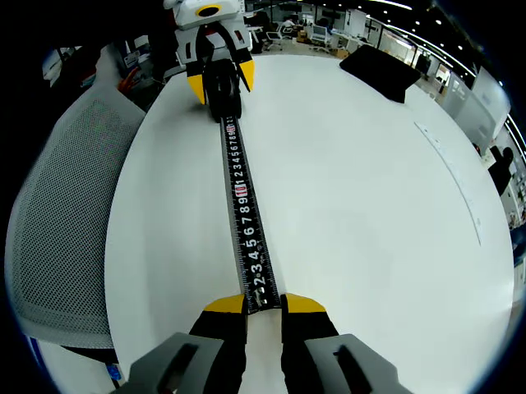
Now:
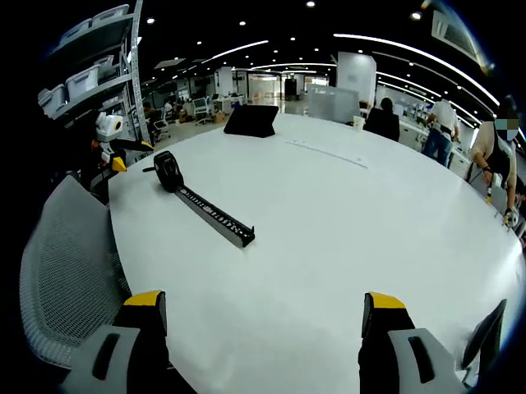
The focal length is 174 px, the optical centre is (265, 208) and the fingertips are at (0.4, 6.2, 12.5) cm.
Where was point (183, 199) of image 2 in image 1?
[222, 138]
